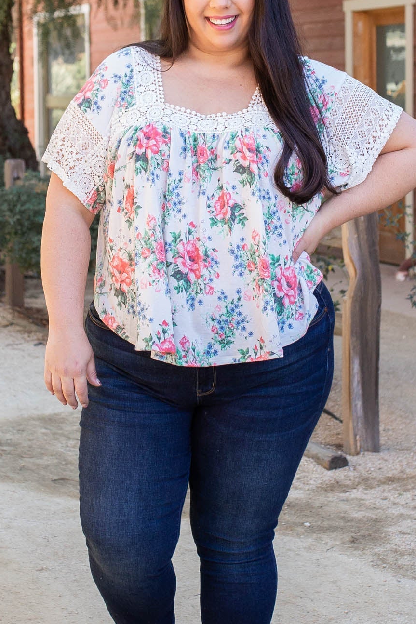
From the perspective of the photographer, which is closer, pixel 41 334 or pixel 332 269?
pixel 332 269

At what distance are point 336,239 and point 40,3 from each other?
496 centimetres

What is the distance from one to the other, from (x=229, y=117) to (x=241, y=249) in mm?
248

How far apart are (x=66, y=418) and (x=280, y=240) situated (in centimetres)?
308

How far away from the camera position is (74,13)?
10092mm

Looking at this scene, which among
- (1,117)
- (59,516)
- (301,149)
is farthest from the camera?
(1,117)

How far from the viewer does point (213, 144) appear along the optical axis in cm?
199

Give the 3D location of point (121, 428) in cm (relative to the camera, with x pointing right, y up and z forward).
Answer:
(-16, -22, 204)

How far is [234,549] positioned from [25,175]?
544cm

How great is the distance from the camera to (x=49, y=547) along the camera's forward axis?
3.48 meters

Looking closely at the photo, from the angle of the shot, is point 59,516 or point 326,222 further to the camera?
point 59,516

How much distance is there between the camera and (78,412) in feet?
16.5

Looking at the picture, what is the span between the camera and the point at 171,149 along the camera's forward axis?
1.97 m

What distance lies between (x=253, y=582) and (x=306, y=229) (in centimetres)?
69

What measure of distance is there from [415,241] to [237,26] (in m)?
3.05

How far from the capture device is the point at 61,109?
14607 mm

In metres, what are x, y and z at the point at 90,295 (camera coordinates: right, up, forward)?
(-0.84, 0.12, 7.86)

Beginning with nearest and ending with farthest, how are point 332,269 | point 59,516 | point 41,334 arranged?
point 59,516 → point 332,269 → point 41,334

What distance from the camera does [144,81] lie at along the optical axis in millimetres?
2052

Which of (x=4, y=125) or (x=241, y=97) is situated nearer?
(x=241, y=97)

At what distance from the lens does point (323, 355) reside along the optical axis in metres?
2.15

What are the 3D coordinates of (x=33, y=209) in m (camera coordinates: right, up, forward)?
(-1.04, 0.61, 6.52)

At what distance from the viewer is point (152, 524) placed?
80.4 inches
